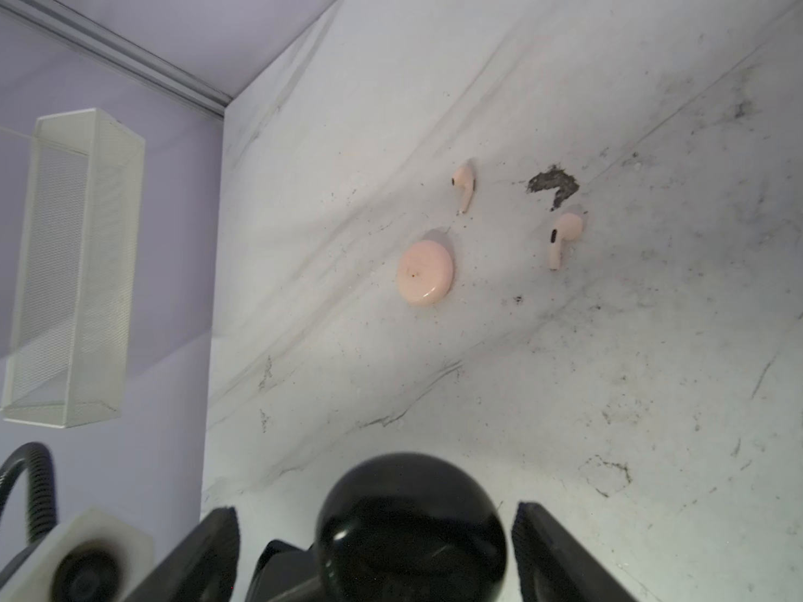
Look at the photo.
**Question:** How far forward until the jaws are level with the dark stain? Tell me briefly.
**Answer:** About 19.0 centimeters along the axis.

**Question:** Relative to my fingertips, how far to the side is the dark stain? Tell me briefly.
**Answer:** Approximately 11.9 centimeters right.

**Question:** How far forward of the tool tip is the pale pink round puck-like case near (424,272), along the tool axis? Tell me briefly.
**Answer:** 20.4 centimeters from the fingertips.

**Question:** My fingers vs the pale pink round puck-like case: how far apart, left to right? Answer in a sentence.
**Answer:** I'd say 3.9 centimeters right.

**Question:** Teleop check: in the wrist view, should I jog up or down to line up with the dark stain, and how far? Tell me briefly.
**Answer:** Looks like 5.6 centimeters up.

